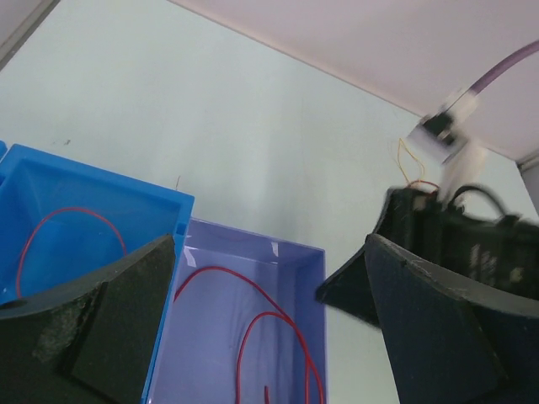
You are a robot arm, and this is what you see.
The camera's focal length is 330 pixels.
**Question:** What sign is the blue bin @ column 42, row 183's horizontal offset from centre if leftward counts as positive, negative or positive?
A) positive
B) negative
**Answer:** A)

**Question:** After spinning the image a half circle, would the blue bin @ column 42, row 183 lie left or right of centre?
A) left
B) right
**Answer:** B)

